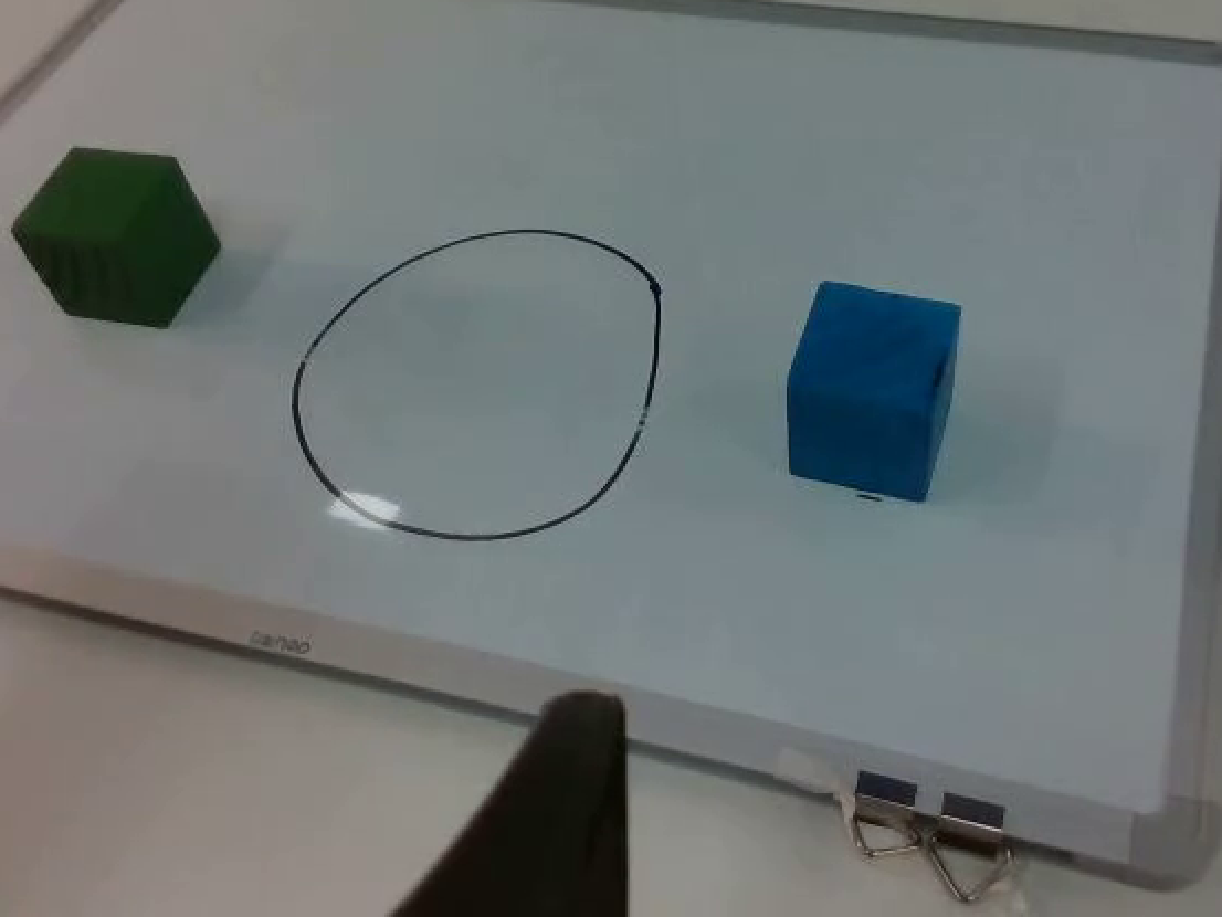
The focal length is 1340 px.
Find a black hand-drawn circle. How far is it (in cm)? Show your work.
Position in the image: (480, 385)
Edge pixels: (292, 386), (652, 386)
Span in pixels = 652 - 292 = 360 px
Physical span ≈ 13.9 cm
Distance from the camera = focal length · physical span / span in pixels = 1340 · 13.9 / 360 = 51.7 cm
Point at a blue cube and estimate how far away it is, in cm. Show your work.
Position in the image: (873, 390)
Edge pixels: (851, 486), (887, 293)
Span in pixels = √((887 - 851)² + (486 - 293)²) = 196 px
Physical span ≈ 6.6 cm
Distance from the camera = focal length · physical span / span in pixels = 1340 · 6.6 / 196 = 45.1 cm
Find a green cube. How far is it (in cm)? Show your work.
Position in the image: (111, 233)
Edge pixels: (63, 310), (177, 161)
Span in pixels = √((177 - 63)² + (310 - 161)²) = 188 px
Physical span ≈ 7.6 cm
Distance from the camera = focal length · physical span / span in pixels = 1340 · 7.6 / 188 = 54.2 cm
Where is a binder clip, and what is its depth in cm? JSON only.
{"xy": [918, 829], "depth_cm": 38.3}
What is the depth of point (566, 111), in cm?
61.6
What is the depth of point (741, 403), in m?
0.490
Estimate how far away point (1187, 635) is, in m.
0.414
